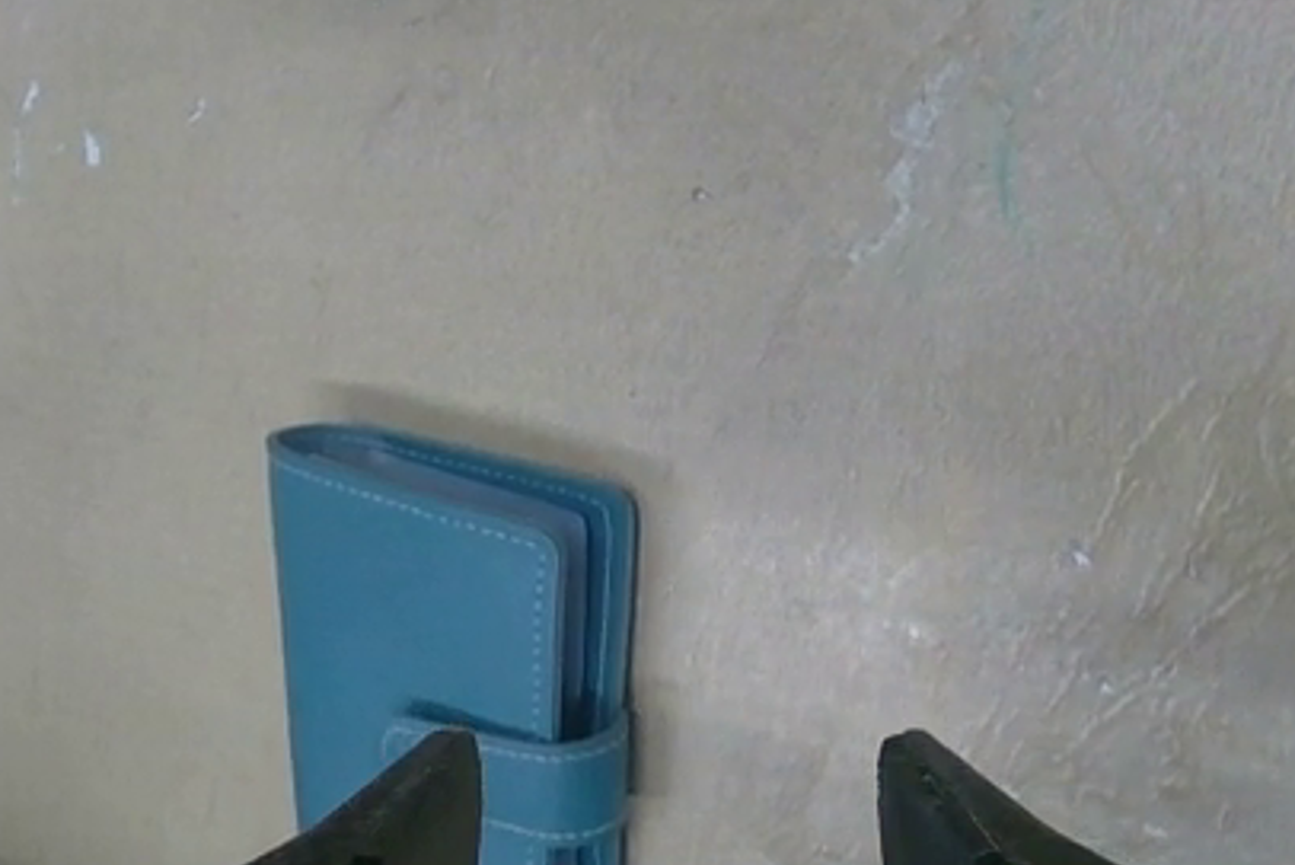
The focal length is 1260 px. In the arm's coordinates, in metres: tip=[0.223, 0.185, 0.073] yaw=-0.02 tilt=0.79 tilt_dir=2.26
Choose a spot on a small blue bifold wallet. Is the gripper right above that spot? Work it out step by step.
Small blue bifold wallet: at (451, 576)
Spot straight below the gripper: (896, 618)
Offset right in the picture ≈ -0.073 m
Offset up in the picture ≈ 0.002 m
Picture right, in the arm's axes = (cos(yaw), sin(yaw)) = (cos(-0.02), sin(-0.02)) = (1.000, -0.020)
Picture up, in the arm's axes = (-sin(yaw), cos(yaw)) = (0.020, 1.000)
Move = offset right * picture right + offset up * picture up = -0.073 * (1.000, -0.020) + 0.002 * (0.020, 1.000) = (-0.073, 0.003) m
Goal = tip + move = (0.223, 0.185) + (-0.073, 0.003) = (0.150, 0.188) m
Length of the move = sqrt((-0.073)^2 + 0.003^2) = 0.073 m
Lined up (within 0.02 m)? 0.073 >= 0.02, so no
